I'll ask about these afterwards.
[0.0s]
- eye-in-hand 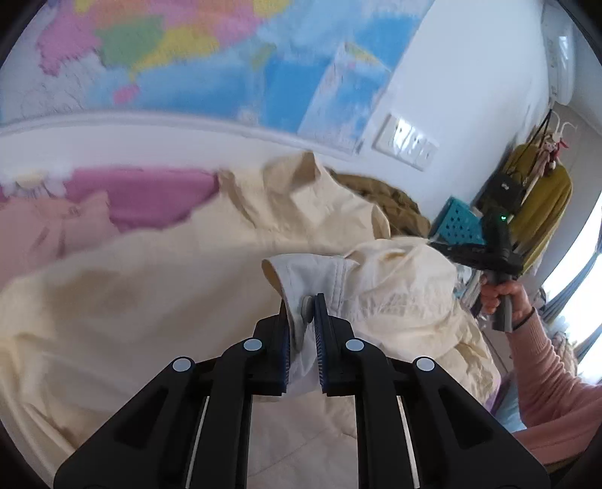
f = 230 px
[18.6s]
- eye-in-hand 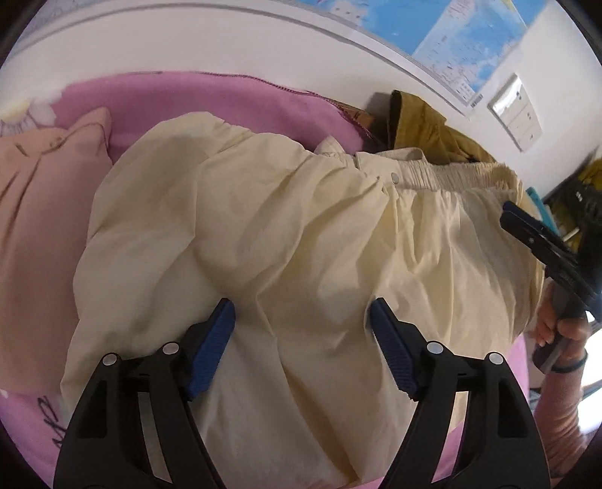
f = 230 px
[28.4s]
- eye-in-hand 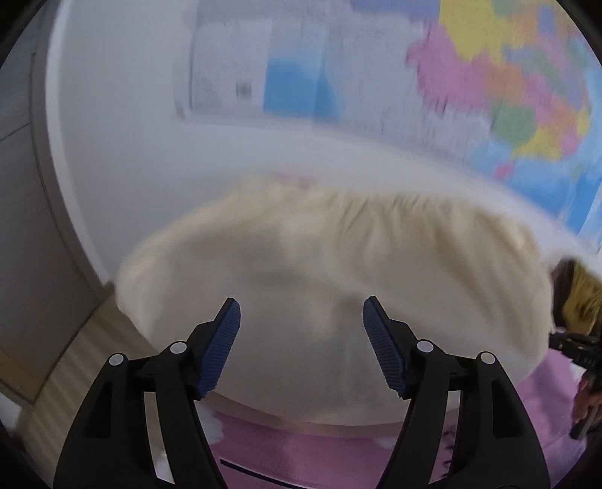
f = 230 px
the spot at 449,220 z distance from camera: 203 millimetres
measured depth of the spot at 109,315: 801 millimetres
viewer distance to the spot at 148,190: 440 millimetres
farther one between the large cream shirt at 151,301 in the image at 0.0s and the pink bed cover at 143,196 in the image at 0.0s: The pink bed cover
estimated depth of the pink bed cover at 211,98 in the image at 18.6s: 165 millimetres
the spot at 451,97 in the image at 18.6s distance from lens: 208 millimetres
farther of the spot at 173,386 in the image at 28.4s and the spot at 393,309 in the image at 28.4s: The spot at 393,309 in the image at 28.4s
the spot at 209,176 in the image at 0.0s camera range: 337 millimetres
